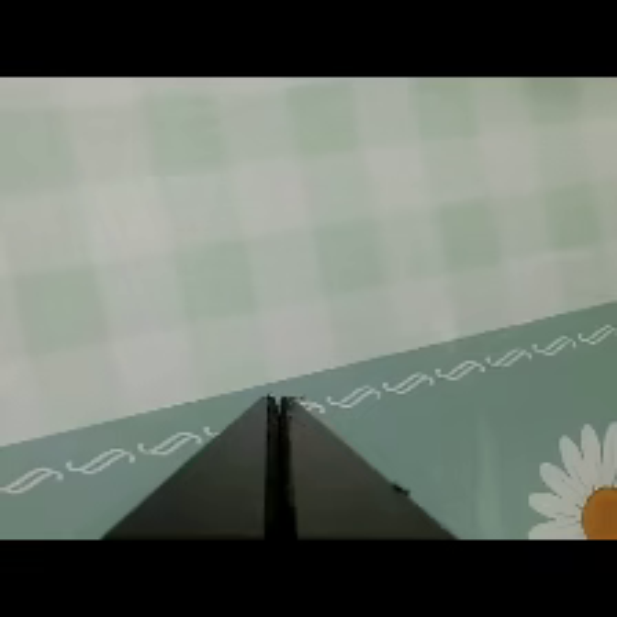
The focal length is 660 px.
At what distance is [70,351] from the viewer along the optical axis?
32.4 cm

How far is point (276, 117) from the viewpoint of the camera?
0.360 meters

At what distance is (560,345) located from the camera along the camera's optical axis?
41.2 cm

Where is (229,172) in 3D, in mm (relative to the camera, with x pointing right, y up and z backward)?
(-30, 78, -351)

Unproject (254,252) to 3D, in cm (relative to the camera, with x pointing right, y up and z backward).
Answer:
(-1.7, 3.6, -35.5)

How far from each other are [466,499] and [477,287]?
4.94 inches

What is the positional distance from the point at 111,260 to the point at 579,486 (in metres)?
0.313

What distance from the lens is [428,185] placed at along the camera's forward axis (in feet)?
1.276

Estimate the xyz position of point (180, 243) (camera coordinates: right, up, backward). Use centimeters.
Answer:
(-5.5, 3.9, -34.2)

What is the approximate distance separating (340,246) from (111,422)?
6.08 inches

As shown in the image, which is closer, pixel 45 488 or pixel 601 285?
pixel 45 488

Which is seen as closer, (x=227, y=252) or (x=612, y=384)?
(x=227, y=252)

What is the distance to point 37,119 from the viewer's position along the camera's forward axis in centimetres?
32.1

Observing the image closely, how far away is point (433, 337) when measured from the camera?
386mm

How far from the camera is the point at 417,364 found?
38.2 cm

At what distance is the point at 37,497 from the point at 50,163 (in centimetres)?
16.1

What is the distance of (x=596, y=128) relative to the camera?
16.88 inches

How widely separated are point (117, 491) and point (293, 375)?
10.8 centimetres

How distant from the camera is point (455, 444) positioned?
0.387 metres

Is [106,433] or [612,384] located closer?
[106,433]

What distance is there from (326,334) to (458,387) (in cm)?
8.9
